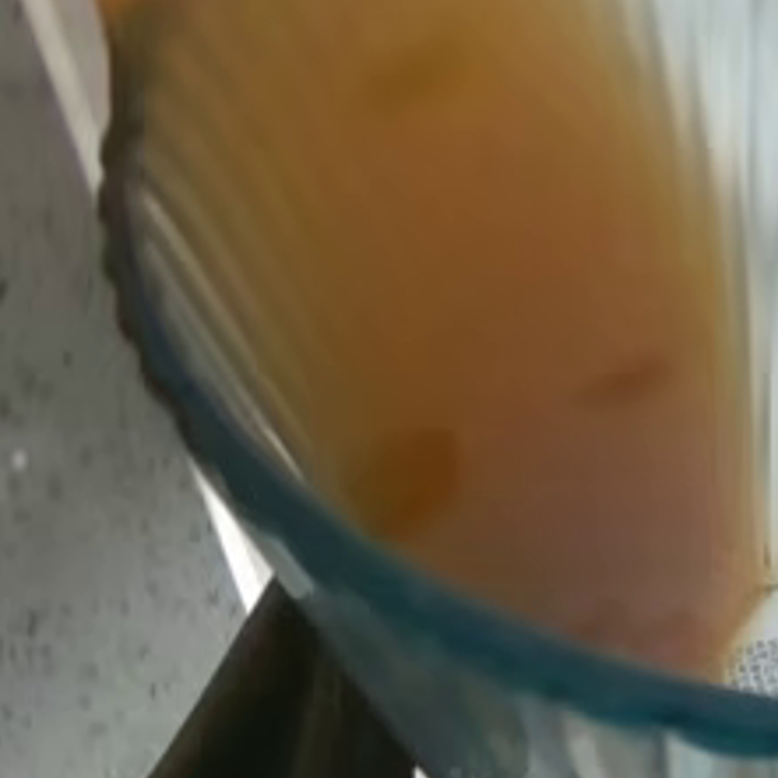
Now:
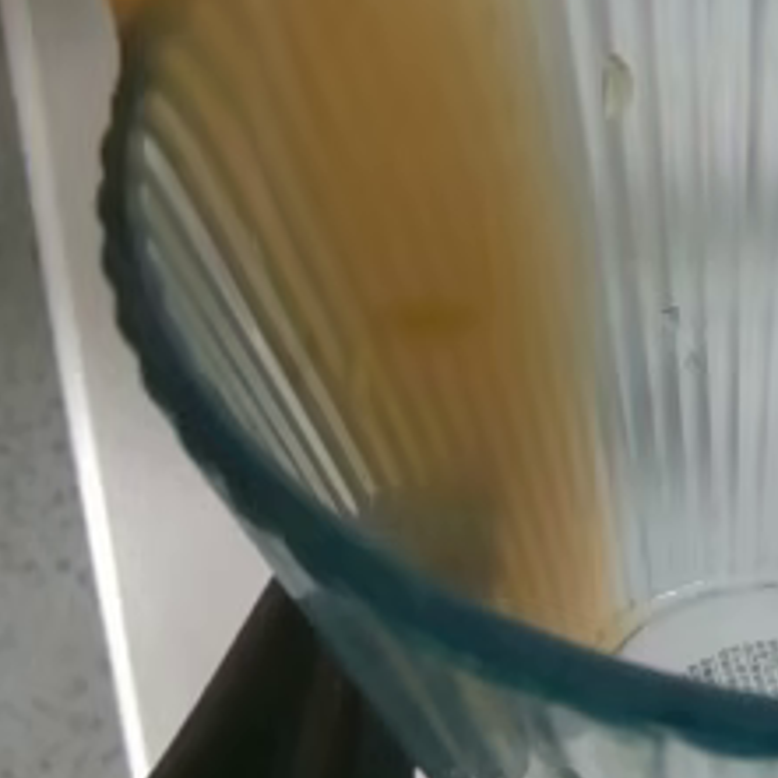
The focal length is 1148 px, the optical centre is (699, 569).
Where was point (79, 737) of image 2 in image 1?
hidden
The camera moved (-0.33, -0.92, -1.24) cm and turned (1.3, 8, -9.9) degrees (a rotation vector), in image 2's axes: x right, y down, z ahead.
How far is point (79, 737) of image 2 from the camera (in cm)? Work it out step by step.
Match in image 1: hidden, so can't triangulate
Depth by eye ≈ 27.6 cm
